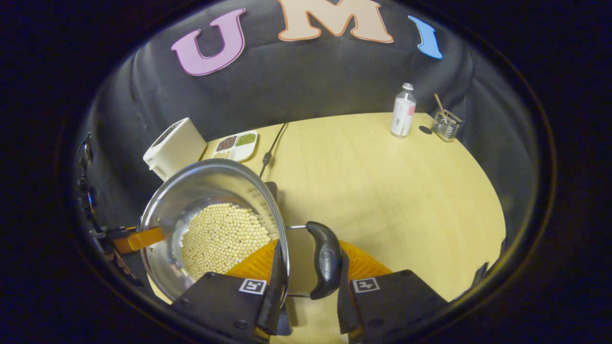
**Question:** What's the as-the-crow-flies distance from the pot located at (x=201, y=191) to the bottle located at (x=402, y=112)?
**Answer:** ~0.502 m

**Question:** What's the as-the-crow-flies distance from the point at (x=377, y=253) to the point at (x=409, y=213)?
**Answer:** ~0.113 m

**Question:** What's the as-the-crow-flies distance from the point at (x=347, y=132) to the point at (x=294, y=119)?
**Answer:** ~0.199 m

